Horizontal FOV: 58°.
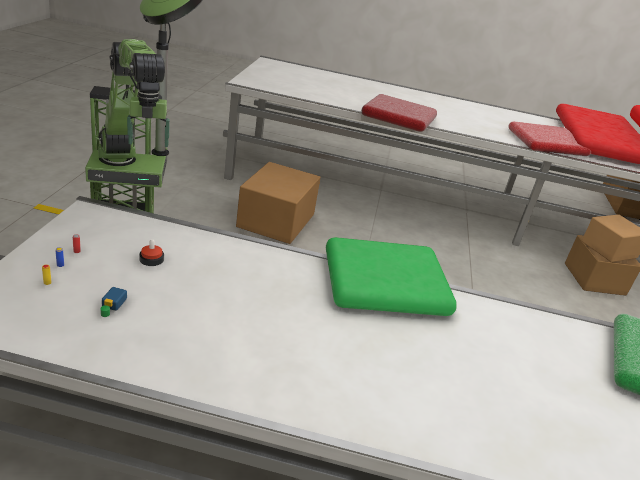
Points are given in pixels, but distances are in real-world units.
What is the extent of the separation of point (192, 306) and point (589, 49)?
7.24m

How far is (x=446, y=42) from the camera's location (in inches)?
309.29

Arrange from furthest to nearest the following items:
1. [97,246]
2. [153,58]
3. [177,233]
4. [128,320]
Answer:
[177,233], [97,246], [128,320], [153,58]

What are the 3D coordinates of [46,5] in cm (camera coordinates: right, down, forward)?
(-403.6, -346.1, 855.6)

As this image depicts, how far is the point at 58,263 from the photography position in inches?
89.73

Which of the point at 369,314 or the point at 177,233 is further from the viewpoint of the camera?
the point at 177,233

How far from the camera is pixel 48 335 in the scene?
196.3 centimetres

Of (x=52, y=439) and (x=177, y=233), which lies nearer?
(x=52, y=439)

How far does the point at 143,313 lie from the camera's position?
7.002 feet

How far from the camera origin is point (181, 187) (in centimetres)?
479.8

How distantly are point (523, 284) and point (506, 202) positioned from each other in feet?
4.75

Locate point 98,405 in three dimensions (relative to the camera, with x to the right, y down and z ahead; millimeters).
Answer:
(-743, 556, 1946)

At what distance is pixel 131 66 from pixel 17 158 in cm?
353.7

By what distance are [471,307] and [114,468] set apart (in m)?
1.55

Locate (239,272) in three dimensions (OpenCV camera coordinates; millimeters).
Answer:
(-340, 137, 2452)

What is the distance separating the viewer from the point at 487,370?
217.1cm

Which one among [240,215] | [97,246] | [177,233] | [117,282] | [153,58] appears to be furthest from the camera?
[240,215]

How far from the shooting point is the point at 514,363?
2231mm

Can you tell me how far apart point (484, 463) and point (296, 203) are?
2.61 m

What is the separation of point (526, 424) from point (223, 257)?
1.37 meters

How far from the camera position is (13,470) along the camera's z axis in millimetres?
2430

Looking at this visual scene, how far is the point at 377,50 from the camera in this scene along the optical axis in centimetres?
807.2

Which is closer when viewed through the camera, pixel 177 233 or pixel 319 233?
pixel 177 233
